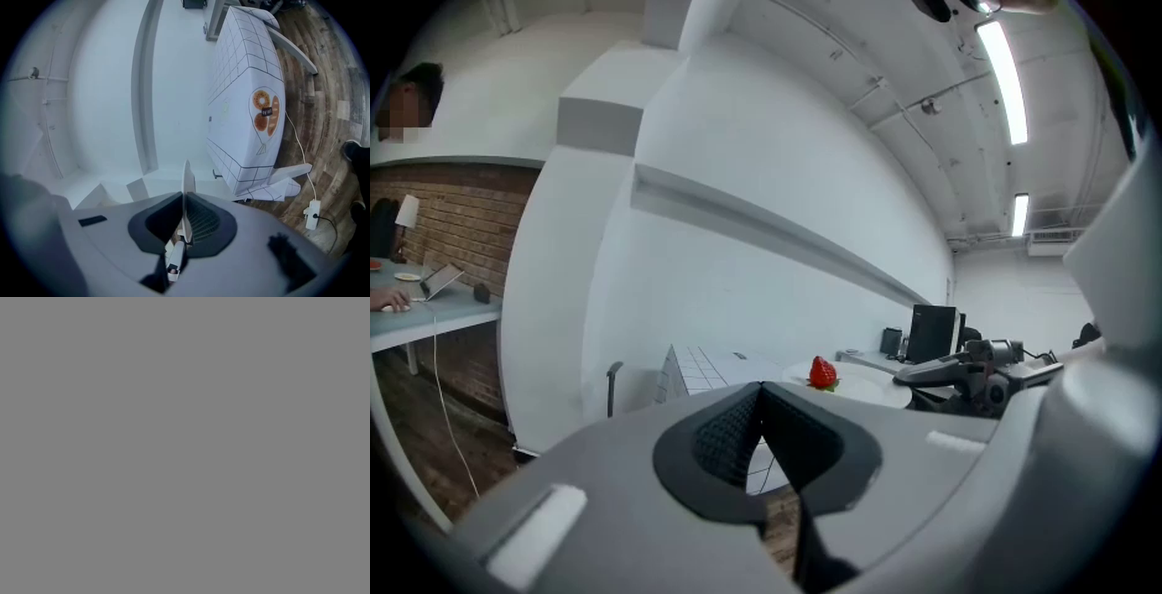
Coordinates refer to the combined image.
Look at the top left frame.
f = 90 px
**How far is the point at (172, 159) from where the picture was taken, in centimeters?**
Looks like 92.0 cm.

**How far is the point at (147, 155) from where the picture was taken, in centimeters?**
Looks like 90.7 cm.

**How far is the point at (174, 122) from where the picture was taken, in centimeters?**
Looks like 79.3 cm.

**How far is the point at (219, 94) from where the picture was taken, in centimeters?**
Looks like 44.0 cm.

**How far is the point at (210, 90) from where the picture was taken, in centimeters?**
Looks like 62.8 cm.

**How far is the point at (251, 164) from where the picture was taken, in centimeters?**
Looks like 23.7 cm.

